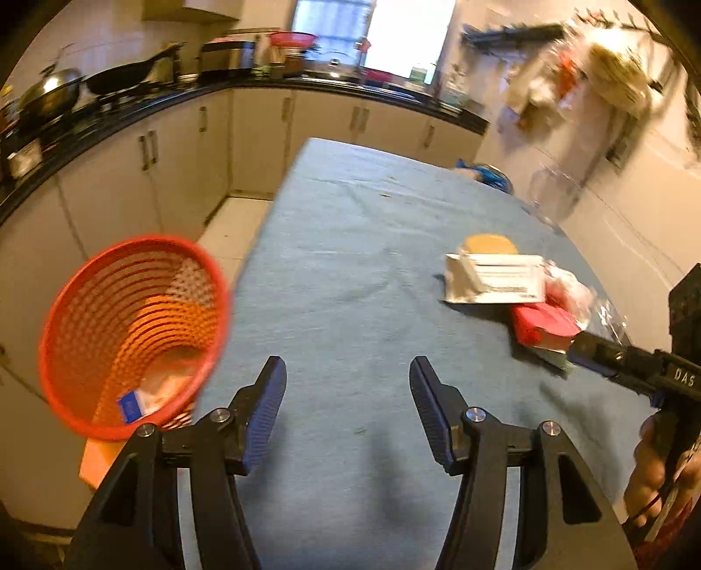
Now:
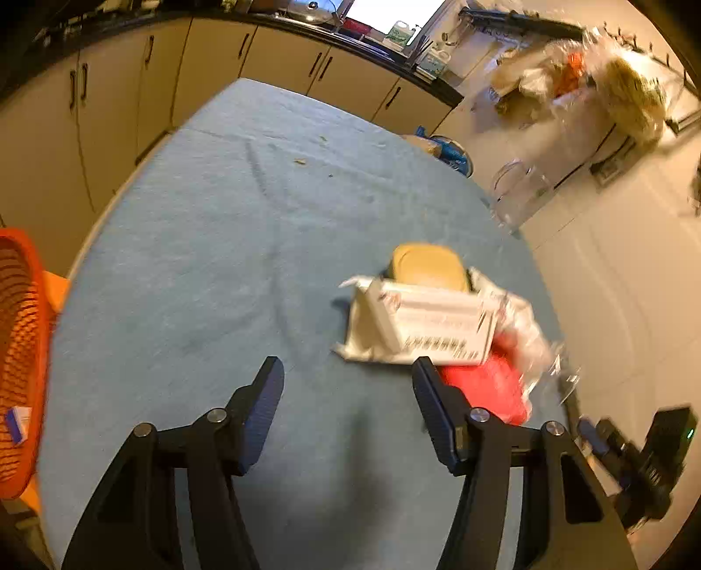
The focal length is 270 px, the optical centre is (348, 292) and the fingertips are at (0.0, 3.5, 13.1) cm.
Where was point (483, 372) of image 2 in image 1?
[542, 308]
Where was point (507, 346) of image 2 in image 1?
[557, 293]
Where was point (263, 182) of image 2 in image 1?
[364, 209]
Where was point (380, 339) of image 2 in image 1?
[469, 284]
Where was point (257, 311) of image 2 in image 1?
[388, 280]
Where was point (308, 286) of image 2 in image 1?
[415, 266]
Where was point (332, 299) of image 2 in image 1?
[431, 274]
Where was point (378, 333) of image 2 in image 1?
[467, 279]
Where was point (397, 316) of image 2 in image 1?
[477, 270]
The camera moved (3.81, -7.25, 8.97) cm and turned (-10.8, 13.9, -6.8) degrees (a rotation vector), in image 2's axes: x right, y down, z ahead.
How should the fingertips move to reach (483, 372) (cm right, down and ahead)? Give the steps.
In image 1: (542, 308)
Lens distortion: large, but it has little effect on this depth
Corrected for the turn = (542, 308) rotated by (10.8, -13.9, 6.8) degrees = (456, 274)
Parallax in y = 274 - 372 = -98 px
Pixels from centre = 274 - 292 = -18 px
Depth = (focal length × move down - pixels from centre × move ahead) / parallax = (270 × (-7.25) - (-18) × 8.97) / (-98) = (-1957.5 - (-161.46)) / (-98) = -1796.04 / (-98) = 18.3 cm
Right of the camera ≈ 10.4 cm
Down from the camera ≈ 6.2 cm
From the fingertips = (right, down, depth) - fingertips = (10.4, 6.2, 18.3) - (0.0, 3.5, 13.1) = (10.4, 2.7, 5.2) cm
Would the fingertips close on that exact spot? no
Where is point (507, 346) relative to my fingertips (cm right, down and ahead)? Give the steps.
In image 1: (557, 293)
Lens distortion: large, but it has little effect on this depth
Corrected for the turn = (557, 293) rotated by (10.8, -13.9, 6.8) degrees = (470, 263)
Parallax in y = 263 - 346 = -83 px
Pixels from centre = 263 - 292 = -29 px
Depth = (focal length × move down - pixels from centre × move ahead) / parallax = (270 × (-7.25) - (-29) × 8.97) / (-83) = (-1957.5 - (-260.13)) / (-83) = -1697.37 / (-83) = 20.5 cm
Right of the camera ≈ 14.0 cm
Down from the camera ≈ 4.8 cm
From the fingertips = (right, down, depth) - fingertips = (14.0, 4.8, 20.5) - (0.0, 3.5, 13.1) = (14.0, 1.3, 7.4) cm
Would the fingertips close on that exact spot? no
